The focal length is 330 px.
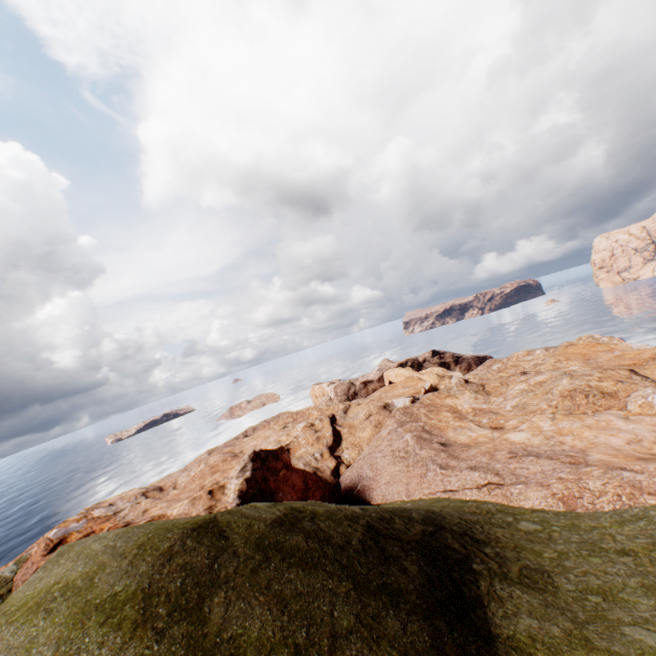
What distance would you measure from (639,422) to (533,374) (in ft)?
63.5

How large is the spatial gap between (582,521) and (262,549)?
17.6m

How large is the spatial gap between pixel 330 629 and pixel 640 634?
8990 mm

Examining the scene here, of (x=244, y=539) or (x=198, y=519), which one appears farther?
(x=198, y=519)

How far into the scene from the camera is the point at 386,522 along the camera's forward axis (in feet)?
45.5

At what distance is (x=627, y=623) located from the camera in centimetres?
980

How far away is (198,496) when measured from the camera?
2205 centimetres

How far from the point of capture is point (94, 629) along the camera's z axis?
7.45 m

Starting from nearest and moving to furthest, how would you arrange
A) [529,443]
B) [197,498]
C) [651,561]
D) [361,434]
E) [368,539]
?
[368,539], [651,561], [197,498], [529,443], [361,434]

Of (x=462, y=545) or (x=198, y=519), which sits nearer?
(x=198, y=519)

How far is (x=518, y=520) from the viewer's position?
18953 mm

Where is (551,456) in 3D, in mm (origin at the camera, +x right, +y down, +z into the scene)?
(16590, 9529, 24297)

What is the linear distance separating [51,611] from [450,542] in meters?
13.3

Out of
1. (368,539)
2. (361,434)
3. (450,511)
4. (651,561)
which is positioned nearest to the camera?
(368,539)

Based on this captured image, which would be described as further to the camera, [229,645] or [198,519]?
[198,519]

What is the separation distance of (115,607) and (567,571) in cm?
1552

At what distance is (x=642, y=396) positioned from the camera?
28312 millimetres

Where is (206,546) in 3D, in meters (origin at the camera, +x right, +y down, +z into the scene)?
(-3.58, 6.46, 9.68)

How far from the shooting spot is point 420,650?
812 cm

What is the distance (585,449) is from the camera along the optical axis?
78.9 feet

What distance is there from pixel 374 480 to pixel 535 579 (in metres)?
23.7

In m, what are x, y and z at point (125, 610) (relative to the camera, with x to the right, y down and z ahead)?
(-4.81, 6.72, 7.80)

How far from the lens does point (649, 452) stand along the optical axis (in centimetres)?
2242
